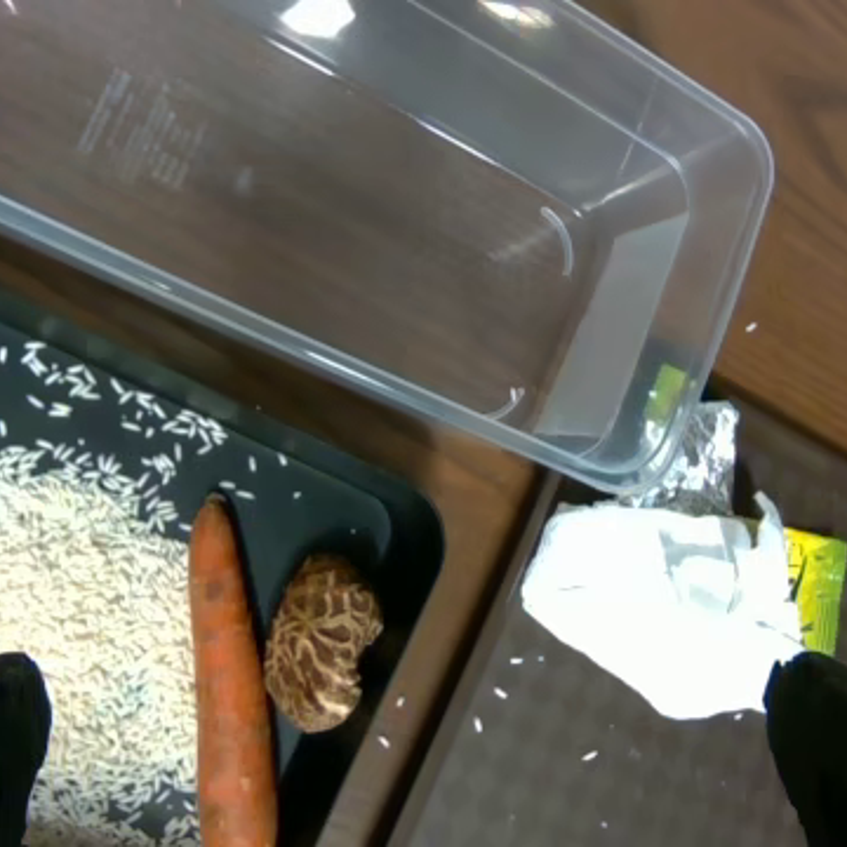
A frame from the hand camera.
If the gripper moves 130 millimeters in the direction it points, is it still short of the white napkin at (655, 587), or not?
yep
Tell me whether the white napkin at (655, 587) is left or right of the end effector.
right
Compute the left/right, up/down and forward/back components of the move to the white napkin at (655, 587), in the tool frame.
98 millimeters right, then 123 millimeters down, then 178 millimeters forward
